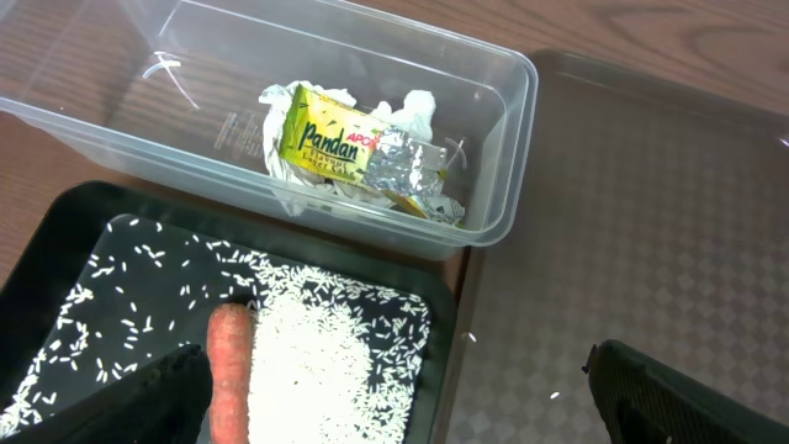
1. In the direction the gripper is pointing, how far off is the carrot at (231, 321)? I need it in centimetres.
approx. 13.0 centimetres
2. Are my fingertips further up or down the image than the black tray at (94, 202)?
down
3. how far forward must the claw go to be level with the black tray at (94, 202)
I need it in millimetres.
approx. 179 millimetres
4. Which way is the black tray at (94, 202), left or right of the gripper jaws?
left
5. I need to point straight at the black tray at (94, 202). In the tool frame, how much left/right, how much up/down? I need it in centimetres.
left by 20.8 centimetres, then down by 3.5 centimetres
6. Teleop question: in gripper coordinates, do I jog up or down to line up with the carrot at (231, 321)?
down
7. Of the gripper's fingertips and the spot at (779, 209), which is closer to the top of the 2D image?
the spot at (779, 209)
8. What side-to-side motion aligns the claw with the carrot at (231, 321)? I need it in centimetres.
left by 10.6 centimetres
